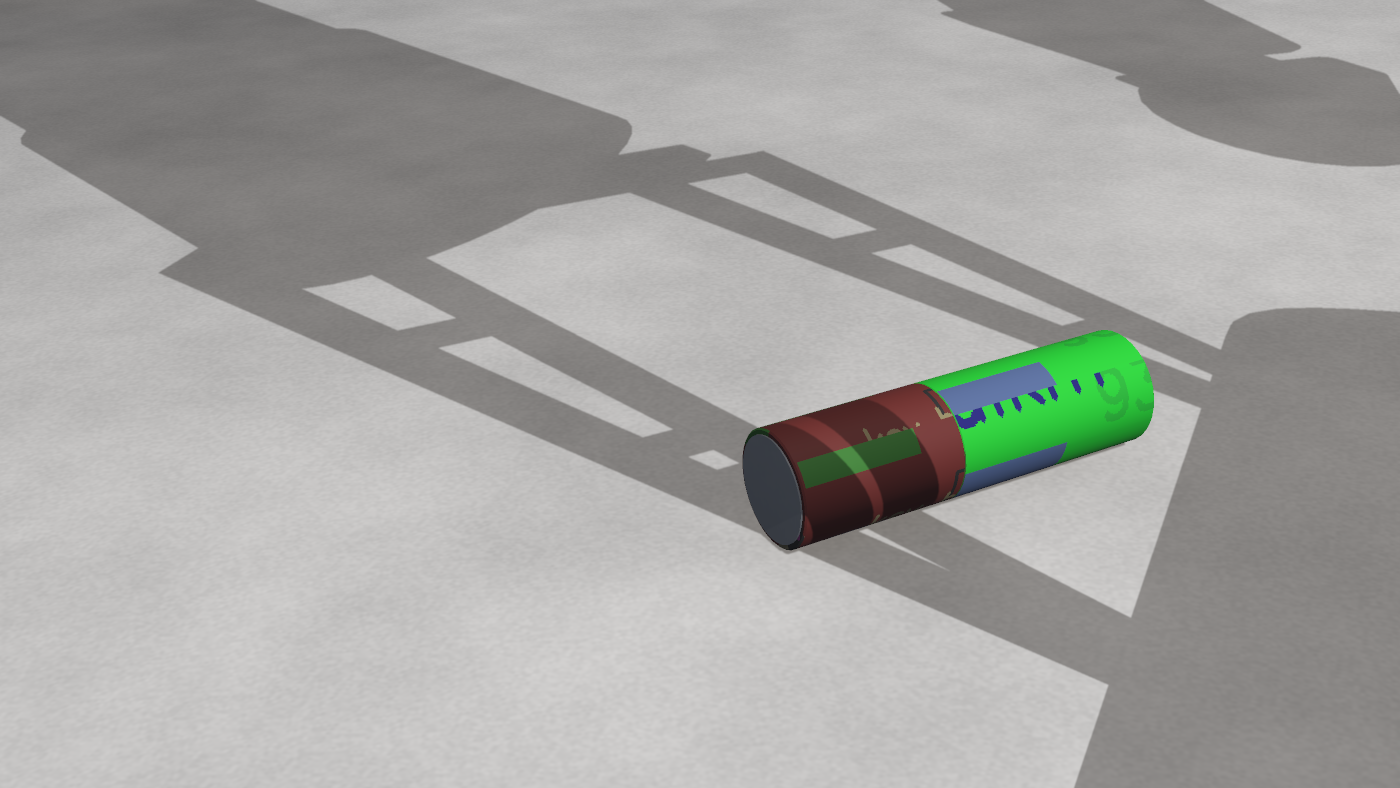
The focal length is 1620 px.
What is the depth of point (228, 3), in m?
0.455
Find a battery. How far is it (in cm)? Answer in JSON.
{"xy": [944, 437], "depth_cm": 18.4}
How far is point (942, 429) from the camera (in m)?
0.184
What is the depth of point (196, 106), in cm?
36.1
